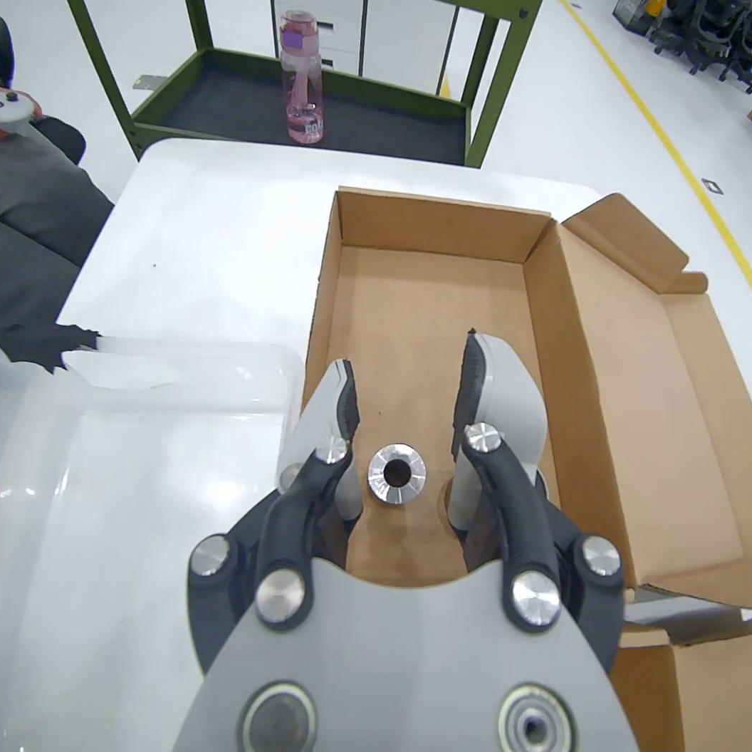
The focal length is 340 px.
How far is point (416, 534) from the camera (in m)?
0.255
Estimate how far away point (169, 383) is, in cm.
23.2
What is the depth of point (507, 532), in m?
0.070
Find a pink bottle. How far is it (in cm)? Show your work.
Position in the image: (305, 78)
Edges: (283, 78), (321, 76)
Span in pixels = sqrt((321 - 283)**2 + (78 - 76)**2) = 38 px
Physical span ~ 7.4 cm
Depth = focal length * physical span / span in pixels = 340 * 7.4 / 38 = 66.2 cm
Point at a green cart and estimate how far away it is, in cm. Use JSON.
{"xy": [192, 72], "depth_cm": 73.7}
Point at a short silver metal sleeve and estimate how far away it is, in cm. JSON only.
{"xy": [395, 475], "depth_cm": 23.3}
